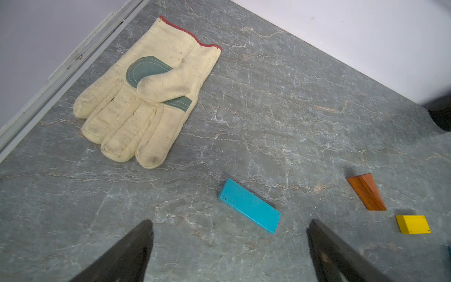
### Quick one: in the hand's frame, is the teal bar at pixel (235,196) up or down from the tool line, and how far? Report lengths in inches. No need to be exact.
Go 3 inches down.

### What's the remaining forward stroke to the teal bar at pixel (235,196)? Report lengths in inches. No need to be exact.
About 4 inches along the axis.

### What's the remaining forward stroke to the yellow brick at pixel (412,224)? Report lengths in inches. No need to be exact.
About 5 inches along the axis.

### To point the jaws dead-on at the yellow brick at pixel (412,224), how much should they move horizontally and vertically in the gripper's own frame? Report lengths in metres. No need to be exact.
Go 0.34 metres right and 0.17 metres down.

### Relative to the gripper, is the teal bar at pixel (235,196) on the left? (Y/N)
N.

